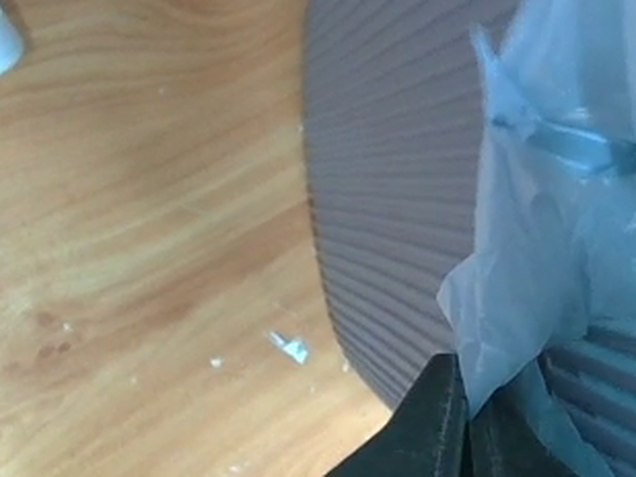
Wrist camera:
Depth of the surface at (274, 192) from the viewer? 32.9 cm
Compare the depth of the surface at (369, 340) and the surface at (466, 371). Which is farther? the surface at (369, 340)
Tell me: the surface at (71, 147) or the surface at (367, 101), which is nearer the camera? the surface at (367, 101)
If I drew a straight line from the surface at (369, 340) to the surface at (274, 192), how long would it be? 8.0 cm
